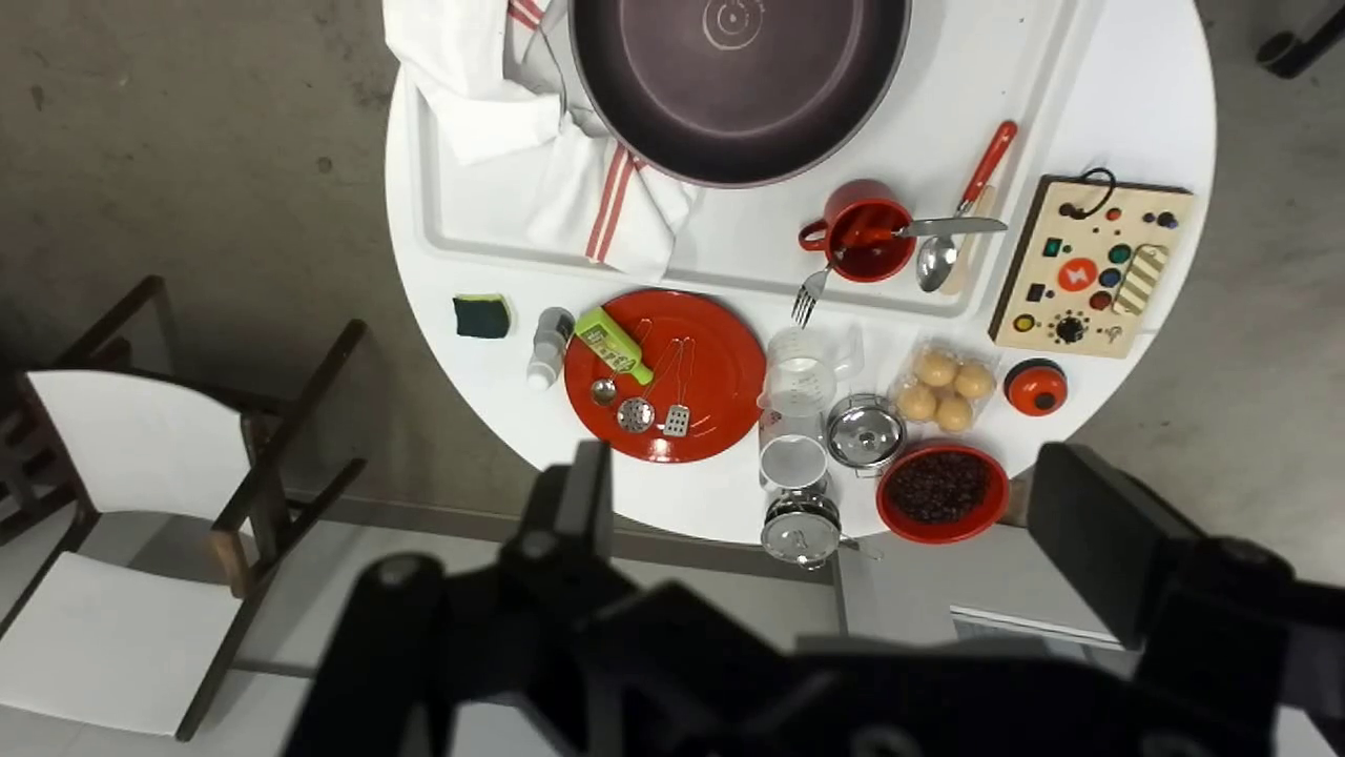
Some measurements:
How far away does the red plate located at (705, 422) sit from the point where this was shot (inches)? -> That's 38.7 inches.
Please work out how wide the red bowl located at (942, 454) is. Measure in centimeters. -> The red bowl located at (942, 454): about 15.9 centimeters.
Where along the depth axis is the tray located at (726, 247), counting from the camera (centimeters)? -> Roughly 87.9 centimeters.
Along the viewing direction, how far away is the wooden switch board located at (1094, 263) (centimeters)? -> Its depth is about 81.9 centimeters.
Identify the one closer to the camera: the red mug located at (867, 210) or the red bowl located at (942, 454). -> I'd say the red mug.
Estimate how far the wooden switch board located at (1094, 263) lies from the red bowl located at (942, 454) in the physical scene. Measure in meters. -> That's roughly 0.272 meters.
